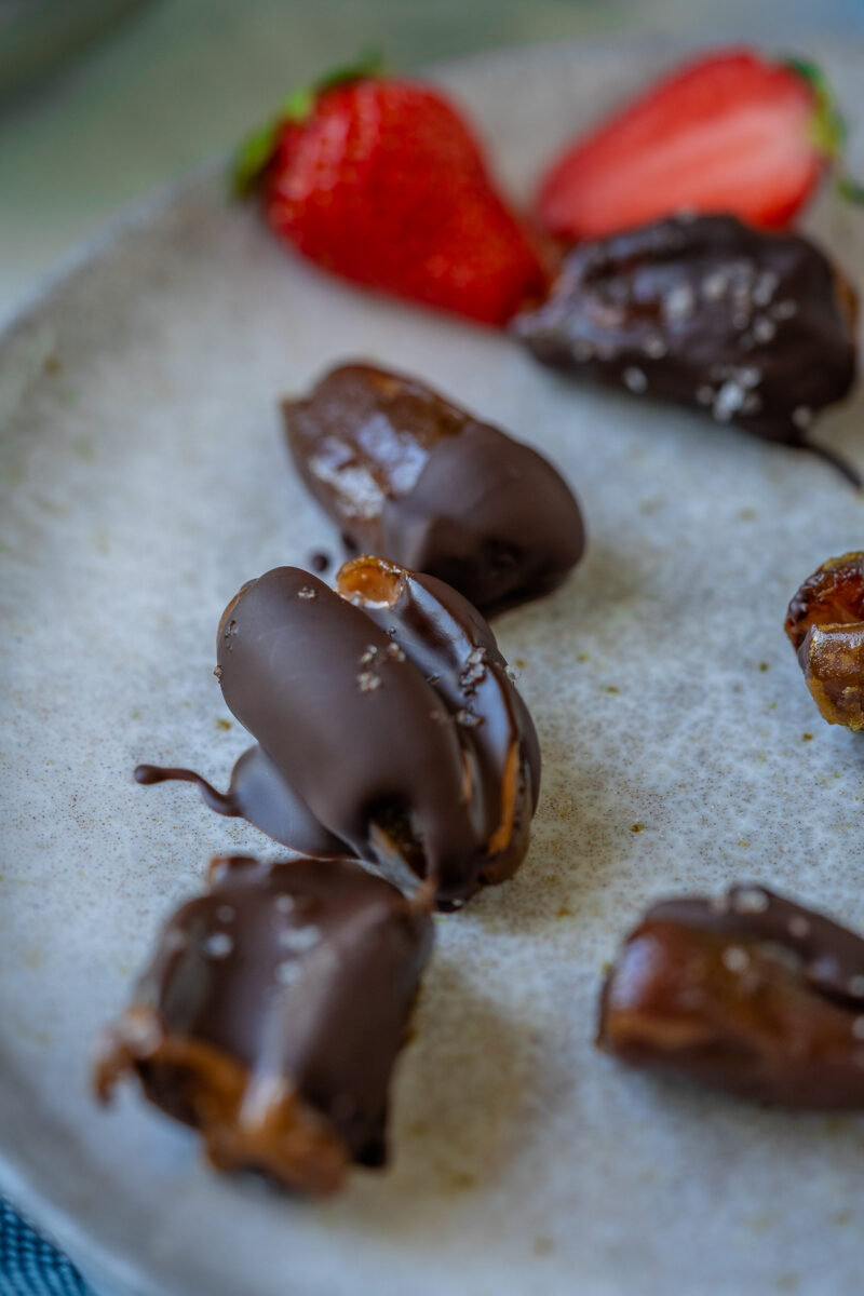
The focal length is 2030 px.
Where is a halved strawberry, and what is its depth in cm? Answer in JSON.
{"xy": [699, 148], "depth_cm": 27.7}
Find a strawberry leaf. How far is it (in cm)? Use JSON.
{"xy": [293, 115], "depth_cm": 26.9}
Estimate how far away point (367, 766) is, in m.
0.20
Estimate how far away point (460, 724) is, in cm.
20.4
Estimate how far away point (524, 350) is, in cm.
26.7
